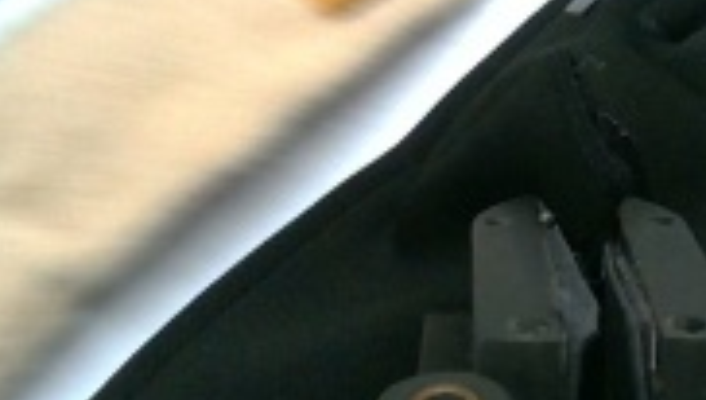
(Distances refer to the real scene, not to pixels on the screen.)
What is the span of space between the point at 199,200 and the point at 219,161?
0.074ft

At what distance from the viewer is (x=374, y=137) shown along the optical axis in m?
0.210

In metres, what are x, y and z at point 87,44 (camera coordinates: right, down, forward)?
(-0.059, -0.035, 0.207)

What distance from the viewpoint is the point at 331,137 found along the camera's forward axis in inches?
8.37

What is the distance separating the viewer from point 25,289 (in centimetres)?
18.5

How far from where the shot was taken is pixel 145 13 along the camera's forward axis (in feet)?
0.692

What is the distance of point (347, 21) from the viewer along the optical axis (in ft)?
0.698

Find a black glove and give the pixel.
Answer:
[320,335]

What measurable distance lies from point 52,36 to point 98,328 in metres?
0.068

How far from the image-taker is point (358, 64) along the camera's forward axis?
0.688 feet

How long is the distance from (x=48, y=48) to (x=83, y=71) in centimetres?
1.1

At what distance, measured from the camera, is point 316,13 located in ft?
0.699

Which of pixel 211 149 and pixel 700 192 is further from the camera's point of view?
pixel 211 149

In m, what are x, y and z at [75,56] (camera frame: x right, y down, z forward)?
(-0.061, -0.032, 0.205)

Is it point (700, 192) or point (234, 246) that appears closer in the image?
point (700, 192)

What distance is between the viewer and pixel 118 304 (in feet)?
0.665

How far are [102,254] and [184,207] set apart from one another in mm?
19
